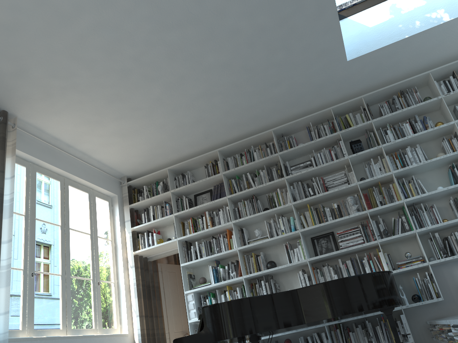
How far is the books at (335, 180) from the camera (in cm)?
515.3
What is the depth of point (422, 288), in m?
4.31
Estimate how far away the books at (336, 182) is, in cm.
514.1
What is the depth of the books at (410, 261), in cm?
446.9
